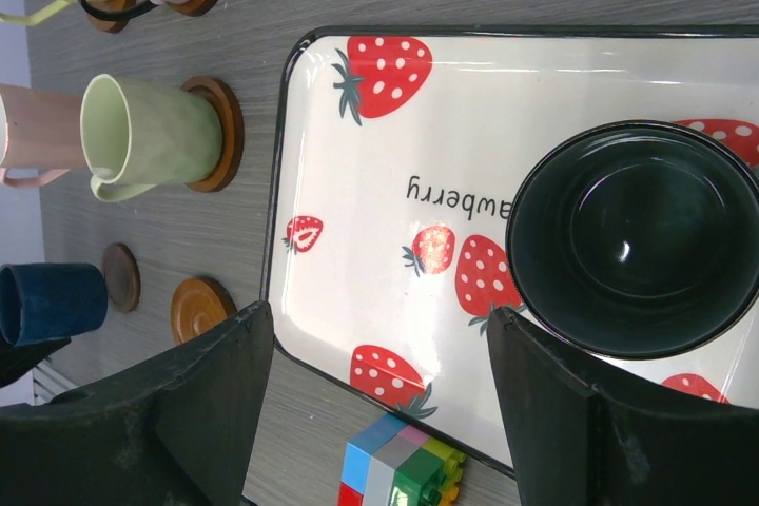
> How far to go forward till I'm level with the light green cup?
22.9 centimetres
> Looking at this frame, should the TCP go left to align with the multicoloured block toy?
no
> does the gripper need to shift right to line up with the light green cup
no
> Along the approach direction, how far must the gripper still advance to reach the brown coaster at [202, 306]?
18.2 centimetres
